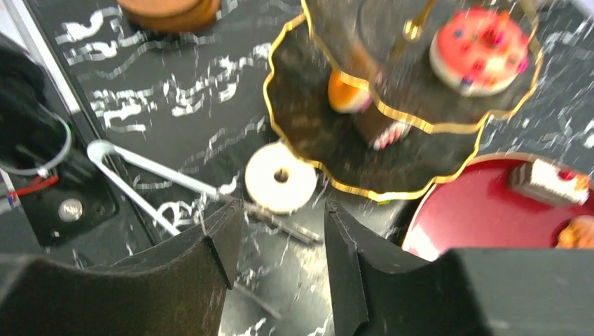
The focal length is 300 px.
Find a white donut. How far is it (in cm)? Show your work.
Pixel: (280, 187)
Endpoints: (250, 158), (306, 202)
Size in the image = √((306 - 250)² + (202 - 158)²) = 71 px
True size ≈ 7.0 cm
Distance = focal length · true size / size in the image = 300 · 7.0 / 71 = 29.6 cm
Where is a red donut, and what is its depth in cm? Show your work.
Pixel: (480, 59)
Endpoints: (446, 83), (513, 20)
Size in the image = √((513 - 446)² + (83 - 20)²) = 92 px
True size ≈ 7.1 cm
Distance = focal length · true size / size in the image = 300 · 7.1 / 92 = 23.2 cm
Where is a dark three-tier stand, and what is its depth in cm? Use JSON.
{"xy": [378, 171], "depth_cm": 33.4}
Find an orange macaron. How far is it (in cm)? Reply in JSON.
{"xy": [347, 98], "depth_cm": 32.1}
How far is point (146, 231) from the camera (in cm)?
29.3
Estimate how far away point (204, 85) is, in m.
0.352
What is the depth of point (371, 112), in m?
0.313
